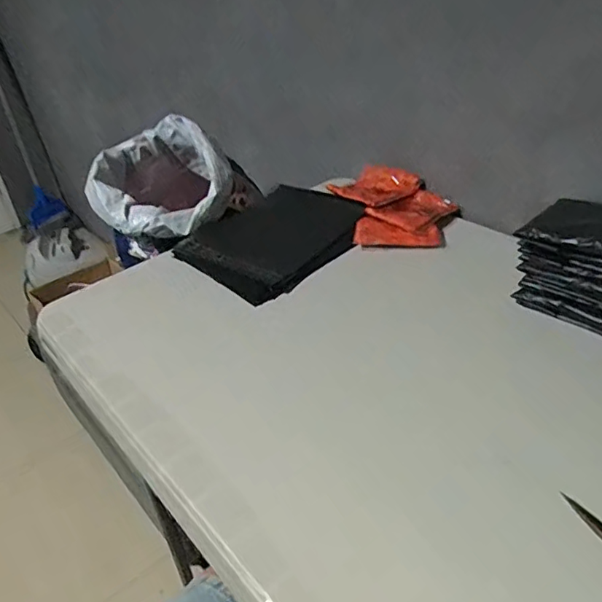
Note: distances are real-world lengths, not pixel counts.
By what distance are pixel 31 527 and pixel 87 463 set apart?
22.8cm

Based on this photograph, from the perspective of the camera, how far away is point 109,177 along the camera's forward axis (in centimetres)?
104.8

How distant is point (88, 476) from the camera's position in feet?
5.014

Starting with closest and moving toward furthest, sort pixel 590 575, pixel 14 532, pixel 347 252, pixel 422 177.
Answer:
1. pixel 590 575
2. pixel 347 252
3. pixel 422 177
4. pixel 14 532

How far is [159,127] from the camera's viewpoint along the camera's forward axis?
1.012 meters

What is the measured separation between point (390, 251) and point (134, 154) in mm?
550

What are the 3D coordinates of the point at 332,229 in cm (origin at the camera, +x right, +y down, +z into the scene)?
(4.8, -10.9, 82.4)

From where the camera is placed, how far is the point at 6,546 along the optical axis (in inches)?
58.30

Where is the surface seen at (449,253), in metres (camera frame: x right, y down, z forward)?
(0.218, -0.069, 0.796)

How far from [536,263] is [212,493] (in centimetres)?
51.0

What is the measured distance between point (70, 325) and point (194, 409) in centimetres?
19.8

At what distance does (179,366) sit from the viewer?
74.5cm

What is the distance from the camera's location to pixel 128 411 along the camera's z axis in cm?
72.2

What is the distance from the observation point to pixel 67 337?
0.700 metres

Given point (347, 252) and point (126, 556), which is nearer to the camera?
point (347, 252)

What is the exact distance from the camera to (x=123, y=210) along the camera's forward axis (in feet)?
2.871

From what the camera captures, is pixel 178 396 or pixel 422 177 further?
pixel 422 177

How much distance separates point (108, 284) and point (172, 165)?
40.1 cm

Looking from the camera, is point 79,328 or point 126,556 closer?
point 79,328

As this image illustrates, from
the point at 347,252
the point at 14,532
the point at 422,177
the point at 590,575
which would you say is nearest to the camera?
the point at 590,575

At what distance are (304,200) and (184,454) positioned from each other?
442mm

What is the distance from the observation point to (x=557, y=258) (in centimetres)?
61.2

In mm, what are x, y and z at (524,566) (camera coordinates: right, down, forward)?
(178, 211, 430)
